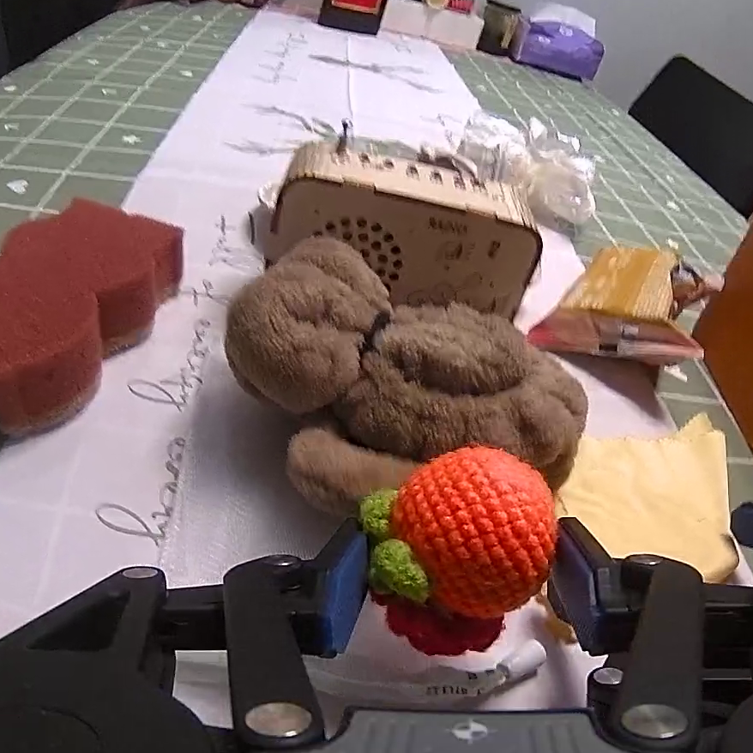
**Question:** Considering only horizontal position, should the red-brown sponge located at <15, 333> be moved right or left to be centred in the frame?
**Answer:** right

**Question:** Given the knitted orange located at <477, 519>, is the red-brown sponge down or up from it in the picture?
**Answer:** up

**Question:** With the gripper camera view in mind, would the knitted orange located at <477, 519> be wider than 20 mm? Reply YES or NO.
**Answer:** YES

